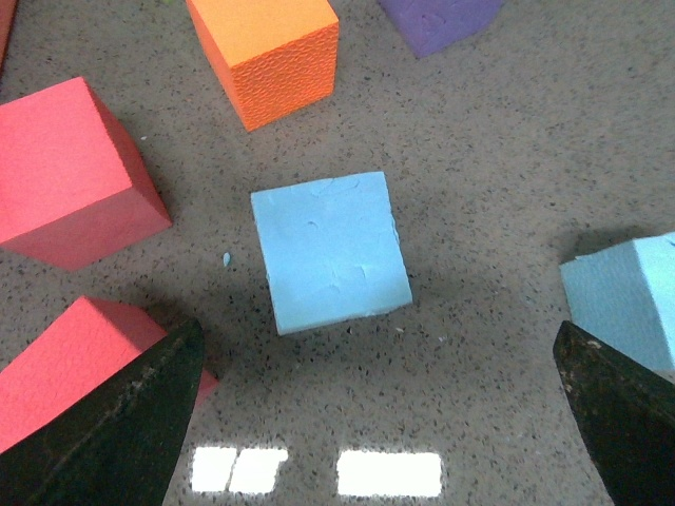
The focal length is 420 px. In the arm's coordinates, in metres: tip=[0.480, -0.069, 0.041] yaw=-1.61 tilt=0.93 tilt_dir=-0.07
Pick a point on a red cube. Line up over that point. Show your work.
Red cube: at (80, 199)
Where the gripper would land: (338, 392)
Error right in the image: about -0.115 m
Error up in the image: about 0.066 m
Image right, in the arm's axes = (cos(yaw), sin(yaw)) = (cos(-1.61), sin(-1.61)) = (-0.039, -0.999)
Image up, in the arm's axes = (-sin(yaw), cos(yaw)) = (0.999, -0.039)
Move = error right * image right + error up * image up = -0.115 * (-0.039, -0.999) + 0.066 * (0.999, -0.039) = (0.070, 0.112) m
New position = tip + move = (0.480, -0.069) + (0.070, 0.112) = (0.550, 0.043) m
Length of the move = sqrt(0.070^2 + 0.112^2) = 0.132 m
Lined up before moving (within 0.02 m)? 0.132 >= 0.02, so no
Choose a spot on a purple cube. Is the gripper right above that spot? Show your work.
Purple cube: at (429, 25)
Where the gripper would land: (338, 392)
Error right in the image: about 0.047 m
Error up in the image: about 0.206 m
Image right, in the arm's axes = (cos(yaw), sin(yaw)) = (cos(-1.61), sin(-1.61)) = (-0.039, -0.999)
Image up, in the arm's axes = (-sin(yaw), cos(yaw)) = (0.999, -0.039)
Move = error right * image right + error up * image up = 0.047 * (-0.039, -0.999) + 0.206 * (0.999, -0.039) = (0.204, -0.055) m
New position = tip + move = (0.480, -0.069) + (0.204, -0.055) = (0.684, -0.124) m
Length of the move = sqrt(0.204^2 + (-0.055)^2) = 0.211 m
Lined up (within 0.02 m)? 0.211 >= 0.02, so no
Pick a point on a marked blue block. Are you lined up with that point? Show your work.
Marked blue block: at (327, 231)
Where the gripper would land: (338, 392)
Error right in the image: about -0.011 m
Error up in the image: about 0.060 m
Image right, in the arm's axes = (cos(yaw), sin(yaw)) = (cos(-1.61), sin(-1.61)) = (-0.039, -0.999)
Image up, in the arm's axes = (-sin(yaw), cos(yaw)) = (0.999, -0.039)
Move = error right * image right + error up * image up = -0.011 * (-0.039, -0.999) + 0.060 * (0.999, -0.039) = (0.060, 0.009) m
New position = tip + move = (0.480, -0.069) + (0.060, 0.009) = (0.540, -0.060) m
Length of the move = sqrt(0.060^2 + 0.009^2) = 0.061 m
Lined up (within 0.02 m)? 0.061 >= 0.02, so no
